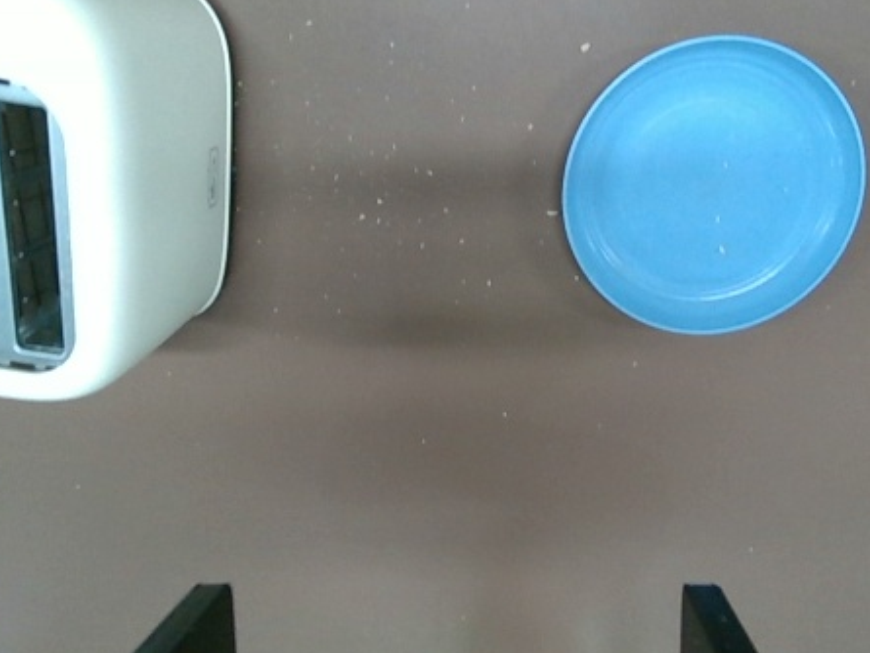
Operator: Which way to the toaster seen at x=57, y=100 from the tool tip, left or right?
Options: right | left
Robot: left
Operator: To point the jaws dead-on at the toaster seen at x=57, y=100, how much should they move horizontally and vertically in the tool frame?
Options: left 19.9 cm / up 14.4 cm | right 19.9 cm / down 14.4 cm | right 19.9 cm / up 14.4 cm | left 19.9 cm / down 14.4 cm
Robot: left 19.9 cm / up 14.4 cm
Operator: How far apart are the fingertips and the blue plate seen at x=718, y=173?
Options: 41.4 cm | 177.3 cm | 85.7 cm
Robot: 41.4 cm
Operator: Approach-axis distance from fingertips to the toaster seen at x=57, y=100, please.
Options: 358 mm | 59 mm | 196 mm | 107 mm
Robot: 196 mm
